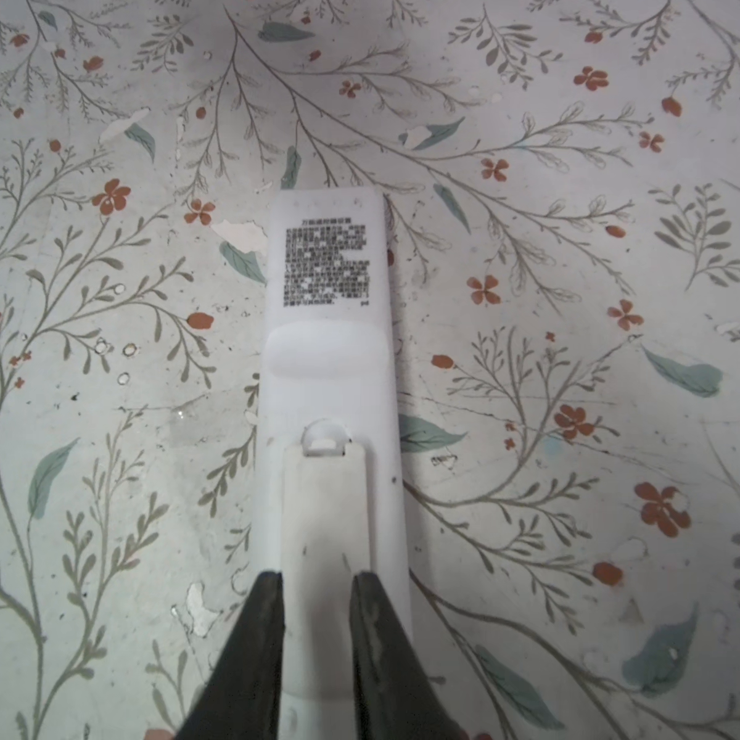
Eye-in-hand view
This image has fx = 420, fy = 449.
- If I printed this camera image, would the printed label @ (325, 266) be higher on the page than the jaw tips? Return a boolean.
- True
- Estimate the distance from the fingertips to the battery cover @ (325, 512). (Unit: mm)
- 28 mm
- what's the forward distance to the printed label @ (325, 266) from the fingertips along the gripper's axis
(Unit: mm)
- 95 mm
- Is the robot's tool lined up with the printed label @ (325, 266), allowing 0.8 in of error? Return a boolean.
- False
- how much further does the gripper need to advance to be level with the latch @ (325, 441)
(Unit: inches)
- 1.8 in
